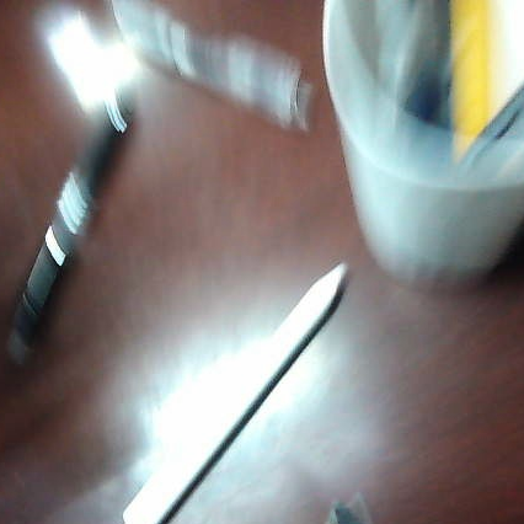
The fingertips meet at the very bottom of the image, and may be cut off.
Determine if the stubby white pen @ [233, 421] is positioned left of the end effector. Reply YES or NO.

NO

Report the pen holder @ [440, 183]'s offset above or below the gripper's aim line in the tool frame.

2.9 cm up

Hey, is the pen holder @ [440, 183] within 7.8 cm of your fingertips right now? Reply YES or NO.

NO

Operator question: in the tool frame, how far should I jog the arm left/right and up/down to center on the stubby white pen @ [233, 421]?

2.4 cm right and 7.9 cm down

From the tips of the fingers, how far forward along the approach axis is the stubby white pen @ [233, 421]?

~10.3 cm

